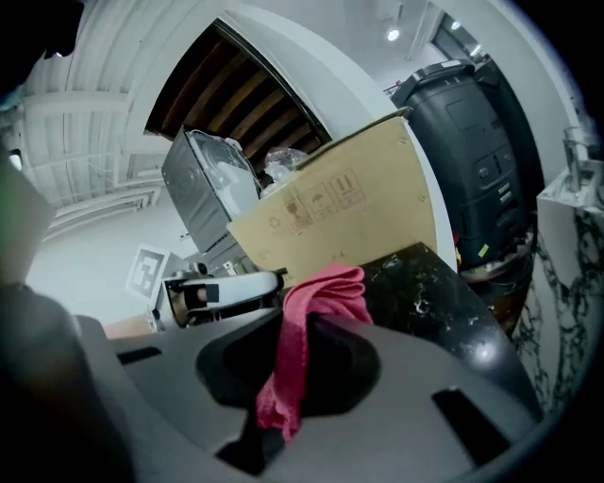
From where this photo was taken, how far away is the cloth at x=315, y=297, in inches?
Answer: The cloth at x=315, y=297 sits about 4.2 in away.
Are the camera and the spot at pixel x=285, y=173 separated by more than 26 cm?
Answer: Yes
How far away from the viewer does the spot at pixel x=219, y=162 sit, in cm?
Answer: About 83.5 cm.
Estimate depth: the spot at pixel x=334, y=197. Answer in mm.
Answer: Roughly 272 mm from the viewpoint.
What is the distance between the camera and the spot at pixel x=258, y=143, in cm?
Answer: It's 162.1 cm away.
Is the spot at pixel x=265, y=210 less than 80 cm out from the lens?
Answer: Yes
